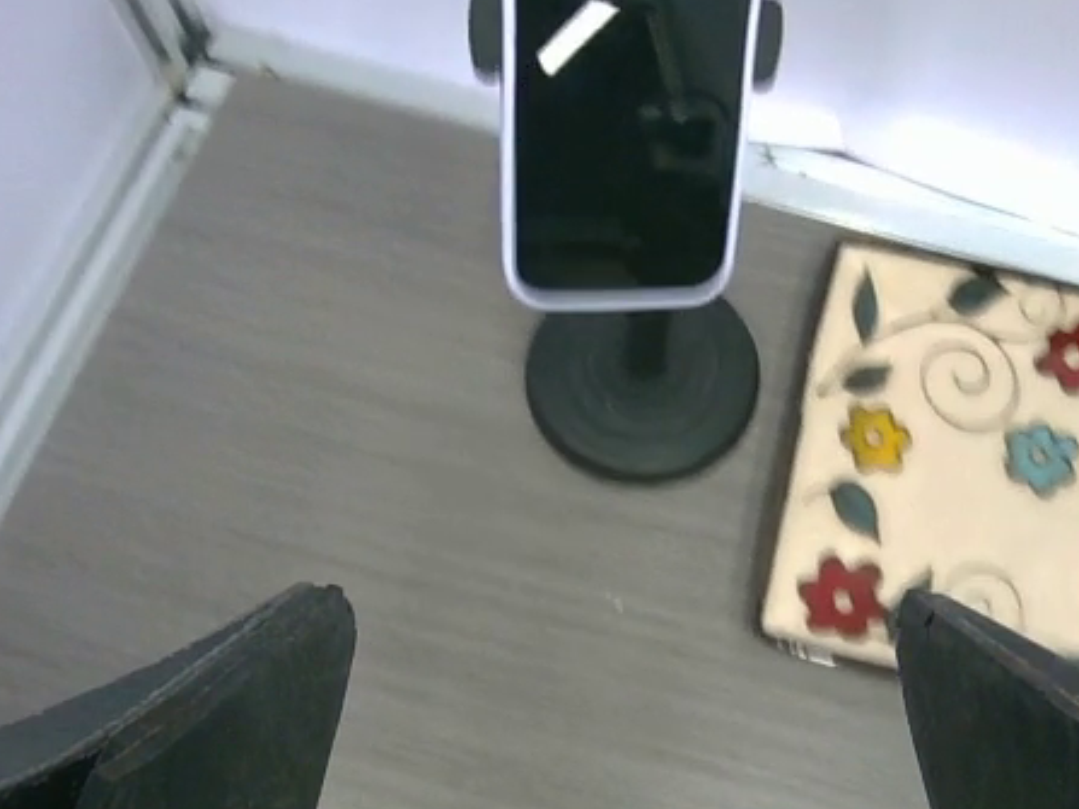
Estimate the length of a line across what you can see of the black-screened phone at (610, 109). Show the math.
Physical size ≈ 7.0 cm
Edges: (505, 109), (744, 109)
Size in pixels = 744 − 505 = 239 px
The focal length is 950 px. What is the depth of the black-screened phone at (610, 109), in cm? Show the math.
Depth = focal length × physical size / size in pixels = 950 × 7.0 / 239 = 27.8 cm
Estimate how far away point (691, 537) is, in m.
0.43
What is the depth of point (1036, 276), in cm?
46.4
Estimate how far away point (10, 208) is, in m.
0.47
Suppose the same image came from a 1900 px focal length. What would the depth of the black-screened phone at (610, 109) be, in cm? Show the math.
Depth = focal length × physical size / size in pixels = 1900 × 7.0 / 239 = 55.6 cm
